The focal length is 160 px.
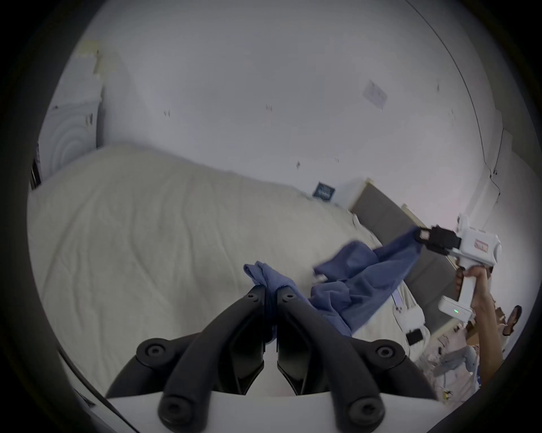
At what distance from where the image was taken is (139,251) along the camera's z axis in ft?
1.073

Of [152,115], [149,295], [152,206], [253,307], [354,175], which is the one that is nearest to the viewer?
[253,307]

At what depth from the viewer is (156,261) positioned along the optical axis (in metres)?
0.334

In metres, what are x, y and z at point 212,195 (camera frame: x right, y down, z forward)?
(-0.263, -0.095, 0.674)

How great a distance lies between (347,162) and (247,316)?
1.299 m

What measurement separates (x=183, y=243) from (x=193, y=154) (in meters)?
0.776

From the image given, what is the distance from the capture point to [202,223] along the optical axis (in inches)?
20.13

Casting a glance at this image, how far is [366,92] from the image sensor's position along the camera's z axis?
78.7 cm

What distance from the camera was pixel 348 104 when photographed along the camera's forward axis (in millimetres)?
849

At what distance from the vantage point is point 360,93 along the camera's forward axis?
0.794 m

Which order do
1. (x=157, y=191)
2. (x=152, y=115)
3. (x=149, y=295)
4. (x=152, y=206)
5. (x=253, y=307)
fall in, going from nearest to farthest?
(x=253, y=307) → (x=149, y=295) → (x=152, y=206) → (x=157, y=191) → (x=152, y=115)

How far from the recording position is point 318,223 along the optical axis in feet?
2.774

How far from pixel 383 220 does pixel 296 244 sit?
72.0 cm

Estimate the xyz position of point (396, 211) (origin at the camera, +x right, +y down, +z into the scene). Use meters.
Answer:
(0.807, -0.038, 0.828)

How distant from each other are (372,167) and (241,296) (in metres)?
1.383

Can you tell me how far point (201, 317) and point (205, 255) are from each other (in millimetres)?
179

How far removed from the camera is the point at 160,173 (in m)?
0.641

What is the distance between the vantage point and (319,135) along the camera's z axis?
3.218 ft

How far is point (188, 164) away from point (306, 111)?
81.1 centimetres

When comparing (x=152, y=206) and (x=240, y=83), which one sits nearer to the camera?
(x=152, y=206)

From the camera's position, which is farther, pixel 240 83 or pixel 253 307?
pixel 240 83

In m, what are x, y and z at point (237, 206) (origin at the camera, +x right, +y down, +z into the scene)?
(-0.146, -0.045, 0.683)

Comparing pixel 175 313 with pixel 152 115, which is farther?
pixel 152 115
